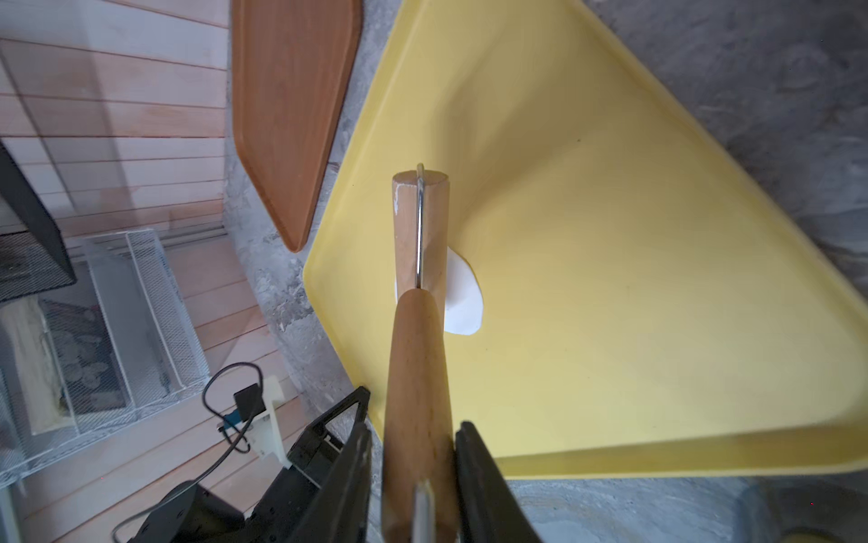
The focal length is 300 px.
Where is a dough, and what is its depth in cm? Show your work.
Location: (464, 303)
Endpoints: (463, 334), (466, 261)
Size in pixels = √((466 - 463)² + (334 - 261)²) = 73 px
True size ≈ 5.7 cm
Distance from the camera = focal length · true size / size in pixels = 300 · 5.7 / 73 = 23.4 cm
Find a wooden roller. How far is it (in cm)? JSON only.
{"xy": [421, 225], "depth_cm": 14.8}
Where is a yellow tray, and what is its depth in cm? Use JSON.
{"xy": [610, 282], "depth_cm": 15.2}
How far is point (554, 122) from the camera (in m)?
0.151
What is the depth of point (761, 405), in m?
0.124
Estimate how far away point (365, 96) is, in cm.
24.9
